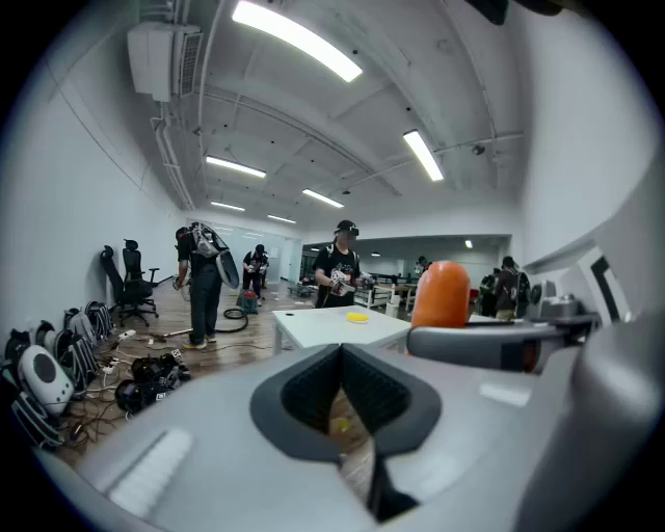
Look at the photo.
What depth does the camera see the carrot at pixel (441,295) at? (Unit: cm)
11.3 centimeters.
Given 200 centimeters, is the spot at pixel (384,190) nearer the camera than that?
No.
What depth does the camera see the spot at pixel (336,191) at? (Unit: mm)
4255 millimeters.
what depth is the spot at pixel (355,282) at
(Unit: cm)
141.2 centimeters.
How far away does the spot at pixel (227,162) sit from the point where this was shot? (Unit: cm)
206.7 centimeters.
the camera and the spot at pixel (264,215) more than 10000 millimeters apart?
No.
